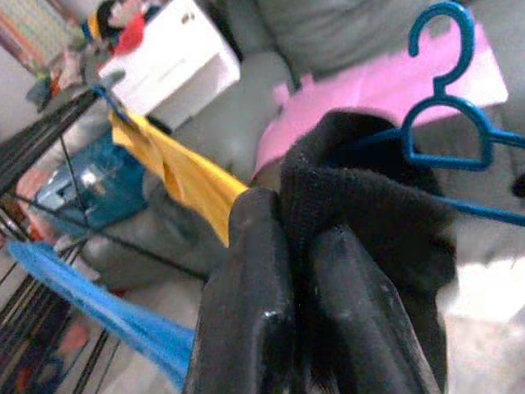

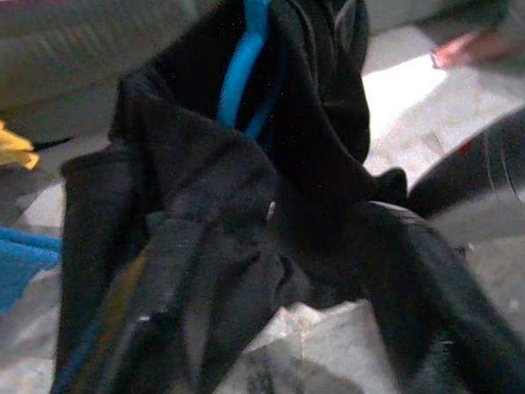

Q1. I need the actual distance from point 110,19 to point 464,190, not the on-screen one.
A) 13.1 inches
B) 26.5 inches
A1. B

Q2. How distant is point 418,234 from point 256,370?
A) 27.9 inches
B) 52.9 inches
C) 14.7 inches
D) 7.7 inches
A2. A

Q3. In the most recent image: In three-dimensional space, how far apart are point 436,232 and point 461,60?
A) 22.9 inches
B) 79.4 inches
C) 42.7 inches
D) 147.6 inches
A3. C

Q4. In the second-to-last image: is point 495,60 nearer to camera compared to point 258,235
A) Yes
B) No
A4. B

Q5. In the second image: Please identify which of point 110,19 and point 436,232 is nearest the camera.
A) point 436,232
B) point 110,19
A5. A

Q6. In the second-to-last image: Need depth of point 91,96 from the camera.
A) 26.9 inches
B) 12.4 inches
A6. A

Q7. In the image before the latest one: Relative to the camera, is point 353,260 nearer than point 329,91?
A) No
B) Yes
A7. B

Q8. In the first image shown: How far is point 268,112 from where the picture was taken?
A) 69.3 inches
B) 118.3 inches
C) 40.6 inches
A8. C

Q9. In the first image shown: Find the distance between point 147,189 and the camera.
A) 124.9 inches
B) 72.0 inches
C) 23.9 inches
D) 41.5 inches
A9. D

